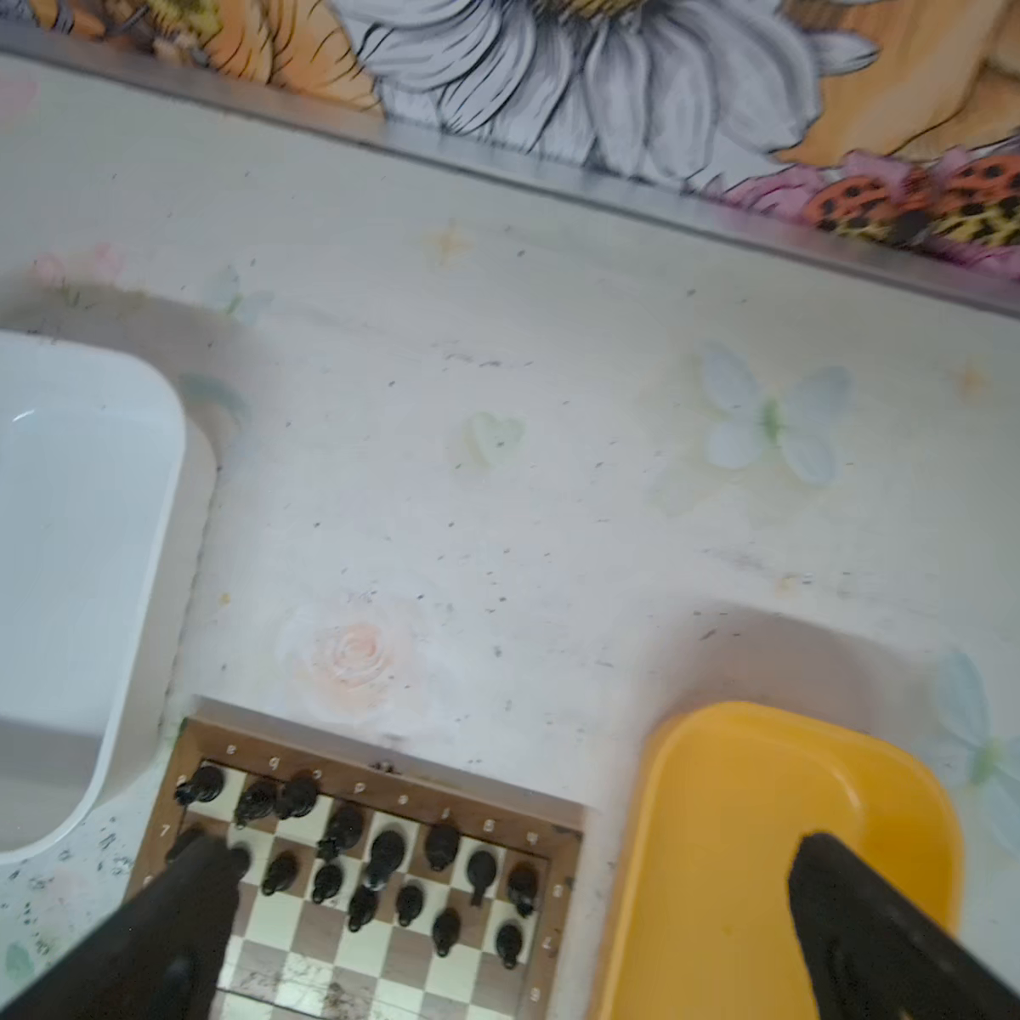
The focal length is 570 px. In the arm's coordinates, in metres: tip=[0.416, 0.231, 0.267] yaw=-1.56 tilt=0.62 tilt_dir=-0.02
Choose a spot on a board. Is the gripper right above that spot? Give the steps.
Board: at (312, 968)
Spot straight below the gripper: (501, 695)
Gap right in the image ≈ -0.103 m
Gap up in the image ≈ -0.132 m
Image right, in the arm's axes = (cos(yaw), sin(yaw)) = (cos(-1.56), sin(-1.56)) = (0.011, -1.000)
Image up, in the arm's axes = (-sin(yaw), cos(yaw)) = (1.000, 0.011)
Move = gap right · image right + gap up · image up = -0.103 · (0.011, -1.000) + (-0.132) · (1.000, 0.011) = (-0.133, 0.102) m
Target = tip + move = (0.416, 0.231) + (-0.133, 0.102) = (0.283, 0.333) m
Distance to move = √((-0.133)² + 0.102²) = 0.168 m
Lined up (within 0.02 m)? 0.168 ≥ 0.02, so no
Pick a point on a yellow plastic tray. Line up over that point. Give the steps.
Yellow plastic tray: at (754, 777)
Spot straight below the gripper: (501, 695)
Gap right in the image ≈ 0.154 m
Gap up in the image ≈ -0.047 m
Image right, in the arm's axes = (cos(yaw), sin(yaw)) = (cos(-1.56), sin(-1.56)) = (0.011, -1.000)
Image up, in the arm's axes = (-sin(yaw), cos(yaw)) = (1.000, 0.011)
Move = gap right · image right + gap up · image up = 0.154 · (0.011, -1.000) + (-0.047) · (1.000, 0.011) = (-0.045, -0.155) m
Target = tip + move = (0.416, 0.231) + (-0.045, -0.155) = (0.371, 0.076) m
Distance to move = √((-0.045)² + (-0.155)²) = 0.161 m
Already lined up (within 0.02 m)? 0.161 ≥ 0.02, so no
